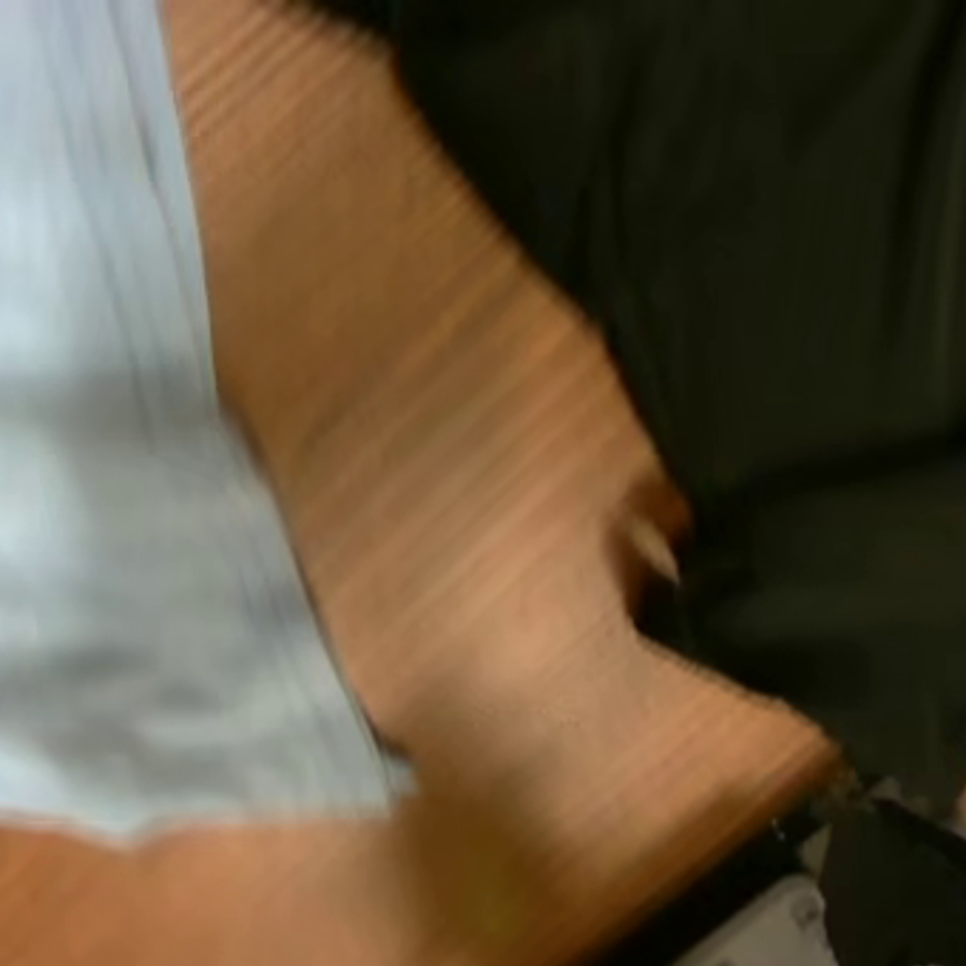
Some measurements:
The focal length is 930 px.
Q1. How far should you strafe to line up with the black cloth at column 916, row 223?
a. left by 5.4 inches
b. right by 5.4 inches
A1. b.

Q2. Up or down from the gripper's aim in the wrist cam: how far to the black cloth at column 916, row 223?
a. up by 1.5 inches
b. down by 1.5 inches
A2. a.

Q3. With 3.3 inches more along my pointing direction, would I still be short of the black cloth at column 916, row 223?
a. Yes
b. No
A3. a.

